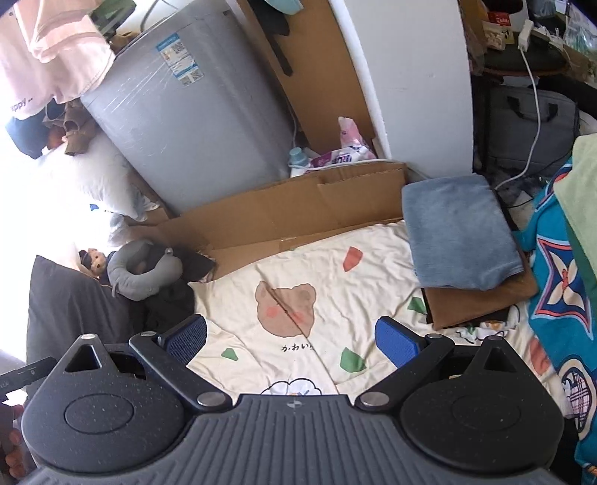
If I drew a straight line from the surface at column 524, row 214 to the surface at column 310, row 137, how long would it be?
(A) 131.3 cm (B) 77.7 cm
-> B
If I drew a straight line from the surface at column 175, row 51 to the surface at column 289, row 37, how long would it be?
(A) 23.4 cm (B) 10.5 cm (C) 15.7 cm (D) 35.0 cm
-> D
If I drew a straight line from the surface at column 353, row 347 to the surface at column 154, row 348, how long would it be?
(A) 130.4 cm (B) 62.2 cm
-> B
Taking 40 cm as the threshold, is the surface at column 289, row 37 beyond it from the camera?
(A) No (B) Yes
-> B
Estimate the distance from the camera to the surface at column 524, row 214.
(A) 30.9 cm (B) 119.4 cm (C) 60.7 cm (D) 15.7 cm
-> C
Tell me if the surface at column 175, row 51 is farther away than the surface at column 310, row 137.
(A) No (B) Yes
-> A
